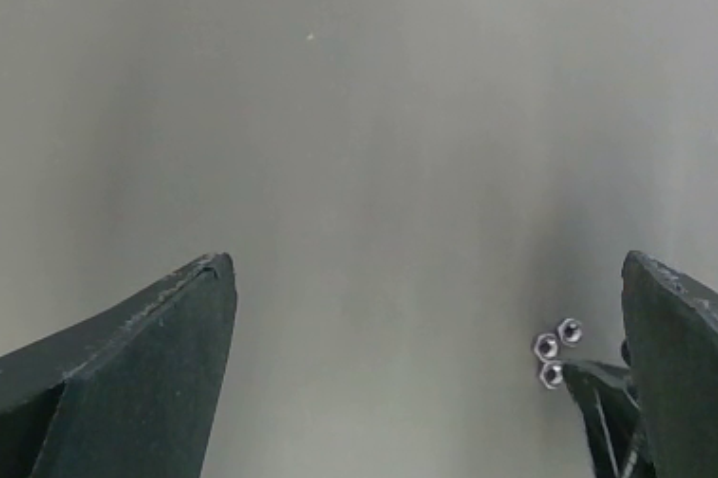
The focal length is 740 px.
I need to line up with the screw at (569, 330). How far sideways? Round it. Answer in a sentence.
Taken left-right from the claw, the screw at (569, 330) is located 3 inches right.
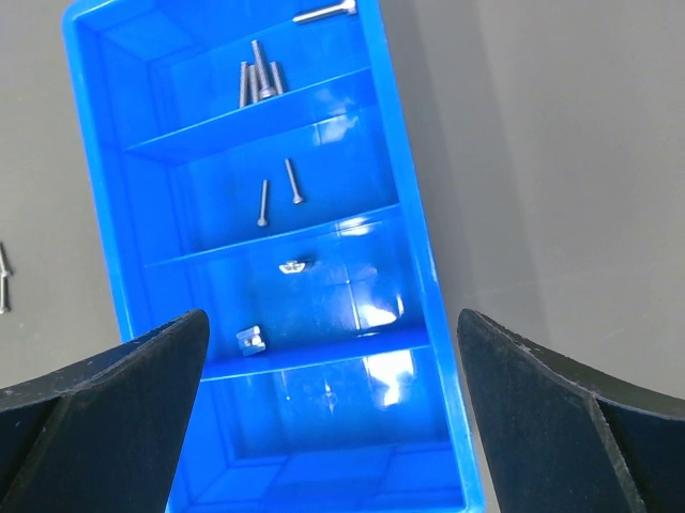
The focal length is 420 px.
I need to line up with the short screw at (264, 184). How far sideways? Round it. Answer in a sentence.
Taken left-right from the claw, the short screw at (264, 184) is located 2 inches left.
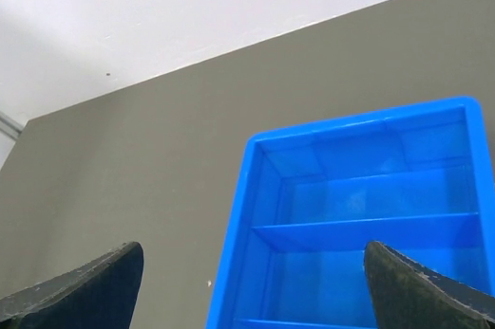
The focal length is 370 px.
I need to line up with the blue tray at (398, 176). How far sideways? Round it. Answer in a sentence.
Taken left-right from the claw, the blue tray is located 5 inches right.
